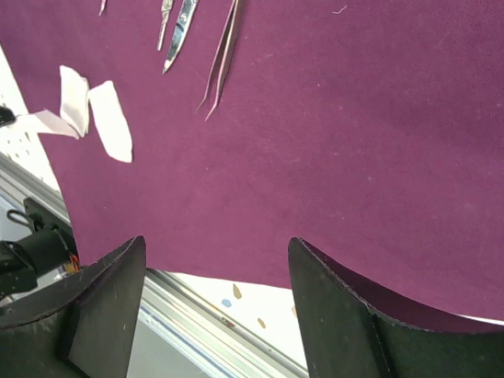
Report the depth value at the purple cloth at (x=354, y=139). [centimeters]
22.7 centimeters

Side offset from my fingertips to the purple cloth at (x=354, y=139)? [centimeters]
8.6 centimeters to the right

